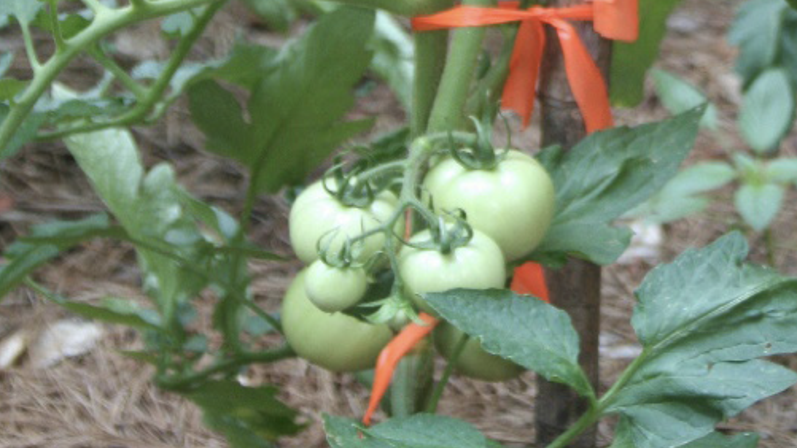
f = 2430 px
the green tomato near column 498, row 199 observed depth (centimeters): 115.1
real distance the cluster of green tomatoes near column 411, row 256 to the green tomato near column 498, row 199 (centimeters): 4.9
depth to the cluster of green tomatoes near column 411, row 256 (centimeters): 114.1
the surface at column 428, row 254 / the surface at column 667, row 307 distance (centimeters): 11.4
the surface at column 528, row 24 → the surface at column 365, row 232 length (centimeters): 18.0
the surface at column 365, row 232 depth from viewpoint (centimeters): 115.1
